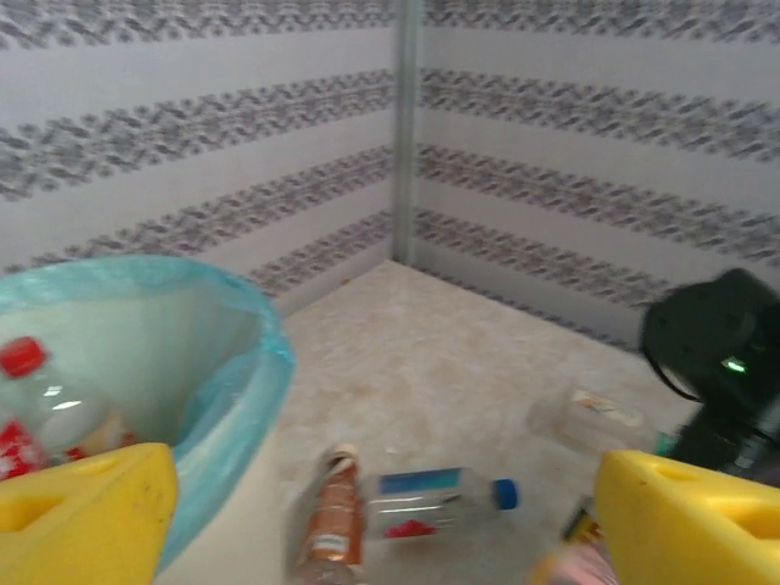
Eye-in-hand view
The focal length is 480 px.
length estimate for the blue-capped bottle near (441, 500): 6.2in
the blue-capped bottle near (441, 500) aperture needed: 2.4in
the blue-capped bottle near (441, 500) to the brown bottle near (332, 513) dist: 4.7in
